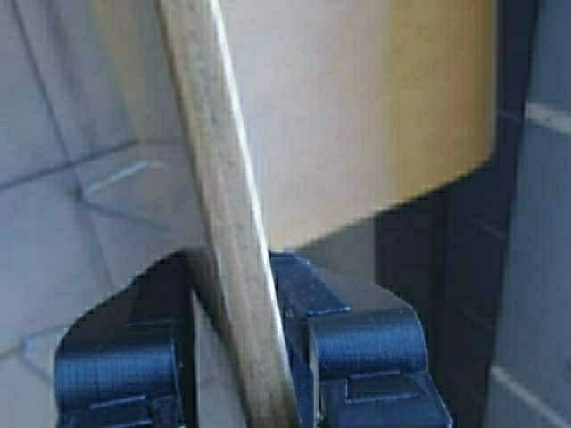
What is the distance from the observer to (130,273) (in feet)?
2.960

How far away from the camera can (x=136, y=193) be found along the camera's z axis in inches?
33.65

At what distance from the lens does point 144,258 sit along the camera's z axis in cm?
90.2

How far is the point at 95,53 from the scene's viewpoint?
76.3 cm

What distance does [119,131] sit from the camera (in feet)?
2.653

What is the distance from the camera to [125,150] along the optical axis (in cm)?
82.3
